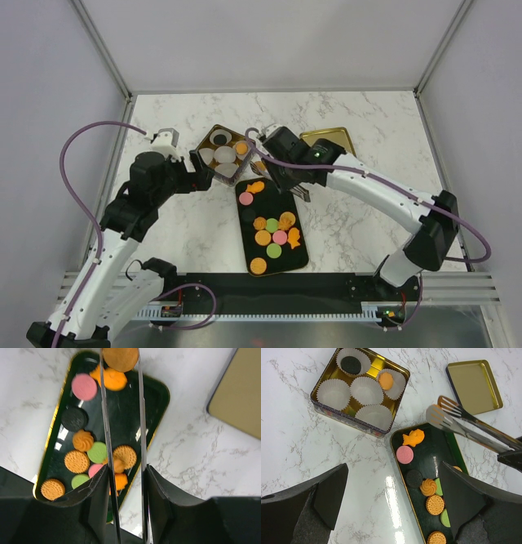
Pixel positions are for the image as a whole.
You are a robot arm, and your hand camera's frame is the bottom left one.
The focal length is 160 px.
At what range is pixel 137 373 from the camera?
27.7cm

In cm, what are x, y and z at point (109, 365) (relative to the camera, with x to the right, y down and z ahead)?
(-2.4, -9.7, 19.1)

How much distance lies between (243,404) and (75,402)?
1.057 ft

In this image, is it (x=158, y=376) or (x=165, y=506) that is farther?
(x=158, y=376)

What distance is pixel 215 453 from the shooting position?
334 mm

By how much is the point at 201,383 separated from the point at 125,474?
0.229m

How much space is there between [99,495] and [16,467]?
1.080ft

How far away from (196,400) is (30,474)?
373mm

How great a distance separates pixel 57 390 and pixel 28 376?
5.6 centimetres

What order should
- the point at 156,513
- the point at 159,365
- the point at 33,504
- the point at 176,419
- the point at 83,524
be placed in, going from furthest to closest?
the point at 176,419 → the point at 159,365 → the point at 156,513 → the point at 83,524 → the point at 33,504

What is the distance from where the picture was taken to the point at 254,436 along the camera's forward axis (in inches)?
12.51

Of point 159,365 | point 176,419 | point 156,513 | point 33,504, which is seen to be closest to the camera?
point 33,504

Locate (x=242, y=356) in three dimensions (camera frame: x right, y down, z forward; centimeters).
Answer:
(20.2, -16.0, 28.3)

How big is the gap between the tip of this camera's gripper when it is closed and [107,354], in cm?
13.4

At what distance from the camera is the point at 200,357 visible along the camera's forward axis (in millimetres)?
283

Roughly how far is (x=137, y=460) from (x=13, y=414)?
257mm

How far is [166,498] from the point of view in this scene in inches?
2.84

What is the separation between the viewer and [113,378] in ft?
0.888

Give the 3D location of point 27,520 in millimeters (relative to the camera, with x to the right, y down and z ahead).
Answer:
(-22, 16, 34)

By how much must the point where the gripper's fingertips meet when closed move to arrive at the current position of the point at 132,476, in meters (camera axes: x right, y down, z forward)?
(0.008, 0.040, 0.175)

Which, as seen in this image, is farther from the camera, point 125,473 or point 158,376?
point 125,473

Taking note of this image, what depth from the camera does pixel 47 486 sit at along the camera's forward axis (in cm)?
33.0

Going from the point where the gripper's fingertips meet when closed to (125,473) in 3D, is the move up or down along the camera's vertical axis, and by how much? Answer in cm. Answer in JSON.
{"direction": "down", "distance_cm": 3.6}

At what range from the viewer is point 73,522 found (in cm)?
5.2

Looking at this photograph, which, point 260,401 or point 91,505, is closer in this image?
point 91,505

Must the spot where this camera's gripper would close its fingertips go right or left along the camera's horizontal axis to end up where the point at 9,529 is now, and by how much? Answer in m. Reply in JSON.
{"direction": "left", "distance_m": 0.021}

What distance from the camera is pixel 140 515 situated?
37.3 centimetres
